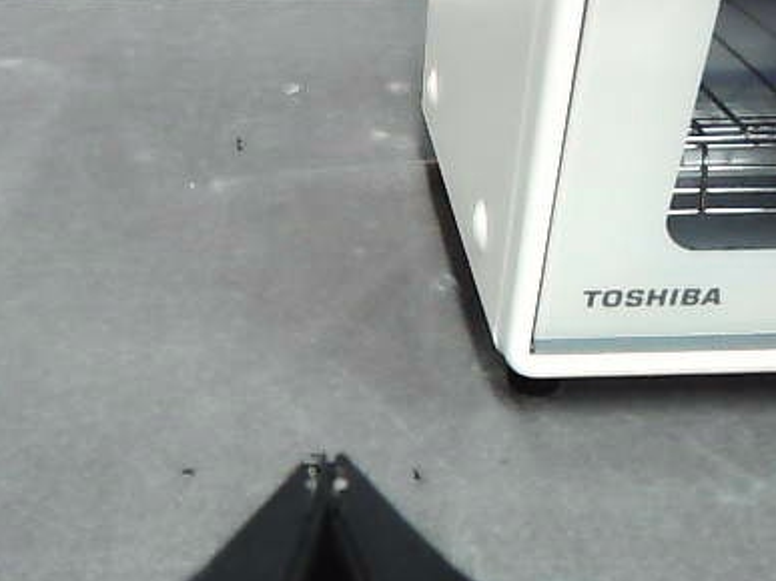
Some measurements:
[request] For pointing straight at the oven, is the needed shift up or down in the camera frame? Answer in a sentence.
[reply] Go up.
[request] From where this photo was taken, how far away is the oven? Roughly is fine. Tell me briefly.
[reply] Close to 23 cm.
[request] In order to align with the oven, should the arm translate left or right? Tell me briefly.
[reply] Hmm, right.
